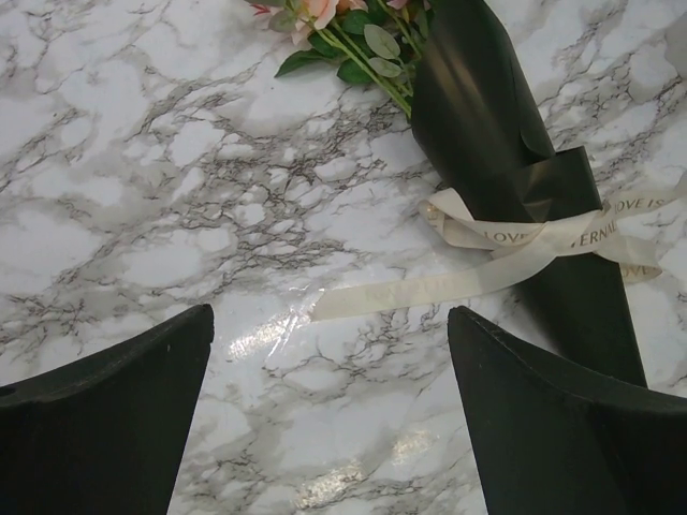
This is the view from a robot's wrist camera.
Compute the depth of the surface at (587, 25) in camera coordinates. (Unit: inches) About 16.5 in from the camera.
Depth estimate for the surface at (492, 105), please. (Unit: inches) I'd say 12.9 in.
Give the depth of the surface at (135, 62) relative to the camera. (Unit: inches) Roughly 17.2 in.
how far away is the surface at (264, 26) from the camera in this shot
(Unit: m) The depth is 0.436 m.
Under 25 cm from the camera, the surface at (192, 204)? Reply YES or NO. NO
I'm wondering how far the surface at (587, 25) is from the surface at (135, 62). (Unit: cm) About 46.6 cm apart.
